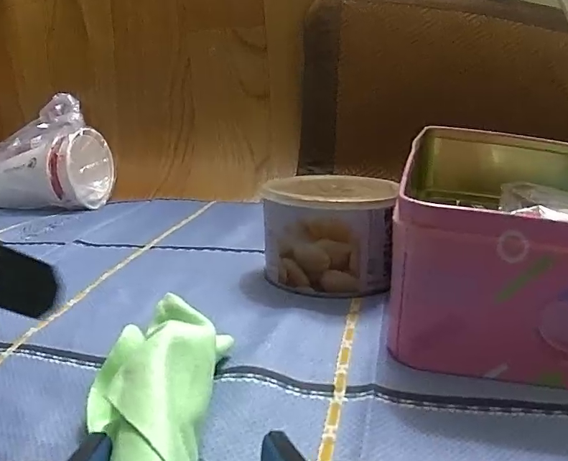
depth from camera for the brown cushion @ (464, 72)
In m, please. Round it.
0.52
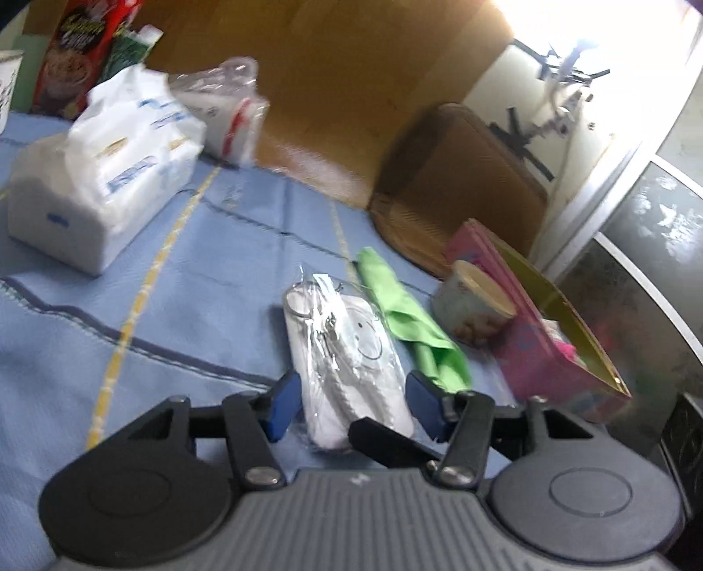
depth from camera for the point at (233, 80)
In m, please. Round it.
0.32
